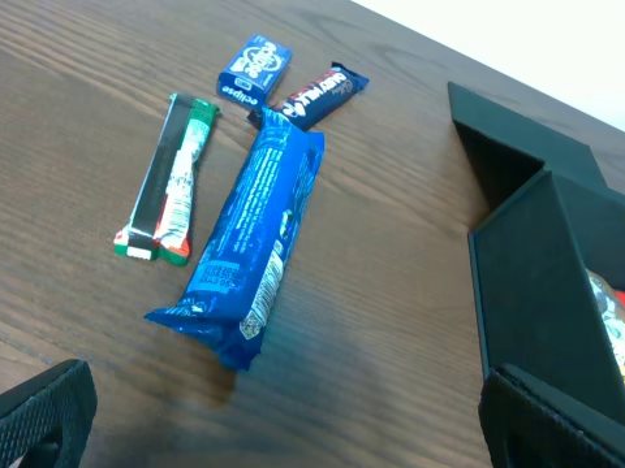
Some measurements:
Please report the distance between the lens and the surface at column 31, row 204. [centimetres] 22 cm
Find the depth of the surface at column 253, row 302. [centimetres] 19 cm
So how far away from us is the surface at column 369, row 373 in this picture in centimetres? 24 cm
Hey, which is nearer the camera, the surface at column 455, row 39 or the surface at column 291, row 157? the surface at column 291, row 157
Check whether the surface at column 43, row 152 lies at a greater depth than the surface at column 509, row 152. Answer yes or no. no
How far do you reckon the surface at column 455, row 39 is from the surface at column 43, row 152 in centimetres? 53 cm
